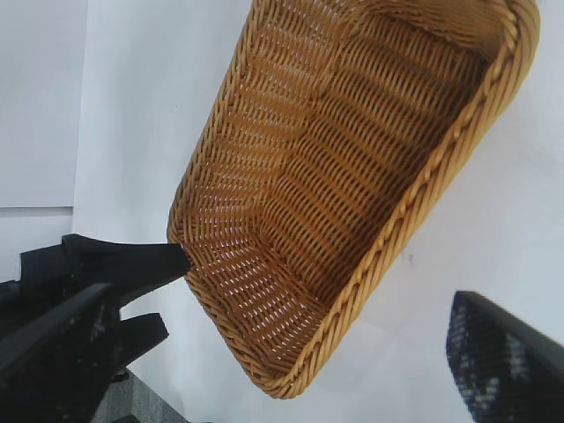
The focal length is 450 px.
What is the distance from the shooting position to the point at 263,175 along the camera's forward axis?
15.37 inches

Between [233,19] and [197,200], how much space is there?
0.639ft

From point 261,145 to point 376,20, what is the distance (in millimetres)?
131

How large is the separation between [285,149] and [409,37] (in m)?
0.131

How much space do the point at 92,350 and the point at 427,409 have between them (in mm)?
278

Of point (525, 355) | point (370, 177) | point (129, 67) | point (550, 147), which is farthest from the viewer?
point (129, 67)

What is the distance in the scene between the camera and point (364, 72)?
1.110 feet

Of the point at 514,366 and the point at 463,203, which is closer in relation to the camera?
the point at 514,366

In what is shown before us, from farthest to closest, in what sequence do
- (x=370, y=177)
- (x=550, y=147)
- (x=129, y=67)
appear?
(x=129, y=67) → (x=370, y=177) → (x=550, y=147)

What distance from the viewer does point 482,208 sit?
0.931 feet

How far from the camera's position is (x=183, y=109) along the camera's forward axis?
0.499 metres

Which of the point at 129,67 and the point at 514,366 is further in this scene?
the point at 129,67

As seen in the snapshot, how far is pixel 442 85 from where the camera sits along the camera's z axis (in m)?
0.297

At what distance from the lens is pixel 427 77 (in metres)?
0.304

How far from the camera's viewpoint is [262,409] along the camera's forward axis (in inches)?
17.10

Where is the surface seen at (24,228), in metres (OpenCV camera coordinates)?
(-0.397, 0.030, 0.667)

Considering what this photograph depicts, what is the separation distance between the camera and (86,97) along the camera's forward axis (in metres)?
0.662

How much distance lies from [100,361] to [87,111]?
63.7cm

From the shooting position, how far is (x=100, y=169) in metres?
0.642

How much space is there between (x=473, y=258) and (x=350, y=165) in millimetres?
114

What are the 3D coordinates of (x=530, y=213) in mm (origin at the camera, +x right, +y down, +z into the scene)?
(143, 3, 265)

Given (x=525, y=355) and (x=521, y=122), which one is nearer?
(x=525, y=355)

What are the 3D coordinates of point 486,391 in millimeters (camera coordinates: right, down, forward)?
(45, 41, 101)
